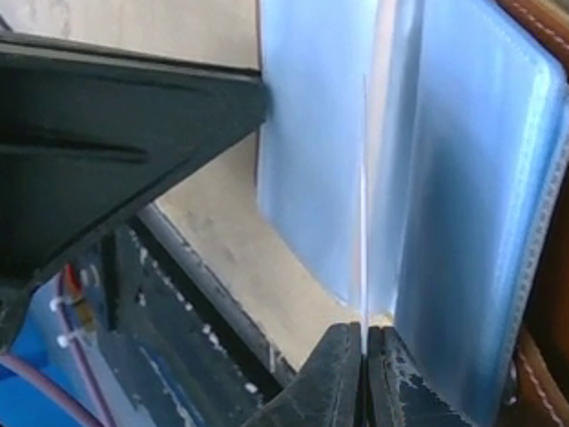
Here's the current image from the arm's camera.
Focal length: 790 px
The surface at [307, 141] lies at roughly 20.5 cm from the camera.
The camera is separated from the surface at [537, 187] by 12.5 cm.
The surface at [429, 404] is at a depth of 9.7 cm.
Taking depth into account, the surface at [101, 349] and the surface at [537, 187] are 42.9 cm apart.
